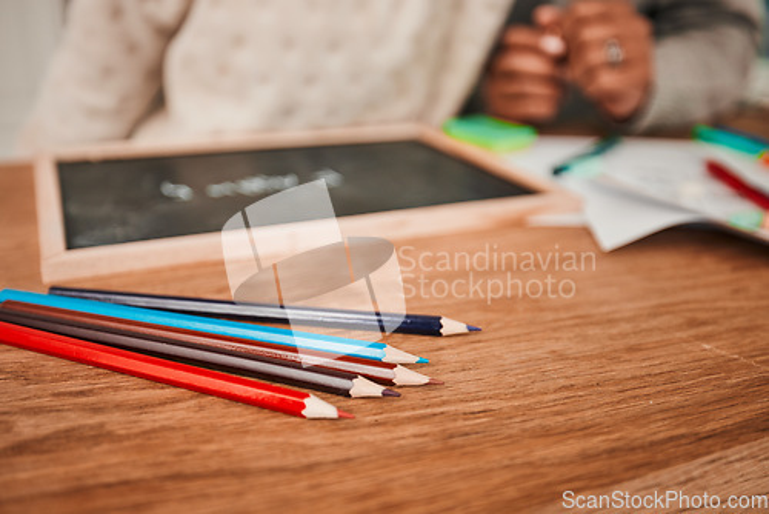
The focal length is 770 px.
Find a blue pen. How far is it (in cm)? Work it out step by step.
Position in the image: (588, 154)
Edges: (552, 173), (620, 137)
Size in pixels = √((620 − 552)² + (173 − 137)²) = 77 px
Real size ≈ 5.4 cm
Depth = focal length × real size ÷ size in pixels = 770 × 5.4 ÷ 77 = 54.0 cm
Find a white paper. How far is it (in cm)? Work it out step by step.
Position in the image: (625, 214)
Edges: (565, 185), (700, 220)
Size in pixels = √((700 − 565)² + (220 − 185)²) = 139 px
Real size ≈ 7.6 cm
Depth = focal length × real size ÷ size in pixels = 770 × 7.6 ÷ 139 = 42.1 cm
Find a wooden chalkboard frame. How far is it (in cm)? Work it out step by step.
Position in the image: (283, 240)
Edges: (39, 222), (569, 194)
Size in pixels = √((569 − 39)² + (222 − 194)²) = 531 px
Real size ≈ 27.2 cm
Depth = focal length × real size ÷ size in pixels = 770 × 27.2 ÷ 531 = 39.4 cm
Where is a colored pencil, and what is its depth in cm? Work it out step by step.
Position in the image: (276, 311)
Edges: (48, 290), (479, 330)
Size in pixels = √((479 − 48)² + (330 − 290)²) = 433 px
Real size ≈ 17.4 cm
Depth = focal length × real size ÷ size in pixels = 770 × 17.4 ÷ 433 = 30.9 cm
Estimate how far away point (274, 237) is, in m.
0.366
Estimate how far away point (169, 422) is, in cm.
26.5
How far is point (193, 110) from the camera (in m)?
0.571
